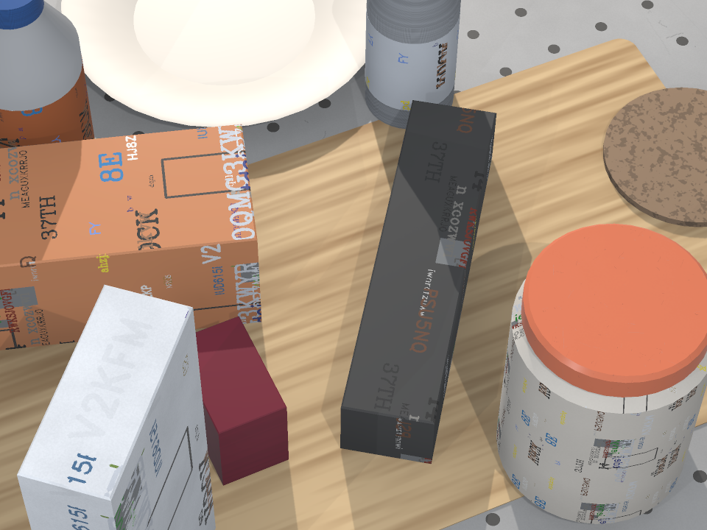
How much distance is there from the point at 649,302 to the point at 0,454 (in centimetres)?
30.8

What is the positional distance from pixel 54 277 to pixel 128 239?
3.8cm

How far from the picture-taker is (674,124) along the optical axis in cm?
101.6

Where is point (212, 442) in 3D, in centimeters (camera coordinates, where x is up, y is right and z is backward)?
(-8.0, -6.3, -88.0)

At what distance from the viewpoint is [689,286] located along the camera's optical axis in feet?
2.669

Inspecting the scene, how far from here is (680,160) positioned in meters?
1.002

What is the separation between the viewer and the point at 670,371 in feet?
2.594

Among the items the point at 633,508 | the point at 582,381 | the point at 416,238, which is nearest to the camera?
the point at 582,381

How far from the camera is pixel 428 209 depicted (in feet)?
3.088

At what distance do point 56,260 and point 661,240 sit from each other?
0.270 metres

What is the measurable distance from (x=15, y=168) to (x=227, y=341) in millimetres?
132

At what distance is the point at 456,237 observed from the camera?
0.932 metres

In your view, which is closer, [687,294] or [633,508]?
[687,294]

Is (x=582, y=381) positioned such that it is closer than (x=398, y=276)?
Yes

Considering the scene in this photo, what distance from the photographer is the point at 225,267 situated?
2.972ft

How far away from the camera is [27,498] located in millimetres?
709

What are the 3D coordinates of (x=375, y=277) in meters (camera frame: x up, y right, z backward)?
(-0.006, 0.010, -0.918)
